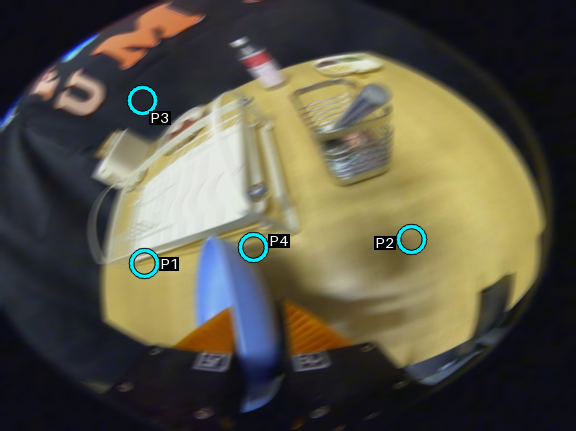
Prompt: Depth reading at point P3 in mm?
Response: 438mm.

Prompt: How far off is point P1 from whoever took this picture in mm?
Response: 307mm.

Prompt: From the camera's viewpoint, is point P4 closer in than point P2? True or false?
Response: False.

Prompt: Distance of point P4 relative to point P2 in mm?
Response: 177mm.

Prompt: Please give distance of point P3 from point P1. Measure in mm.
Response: 658mm.

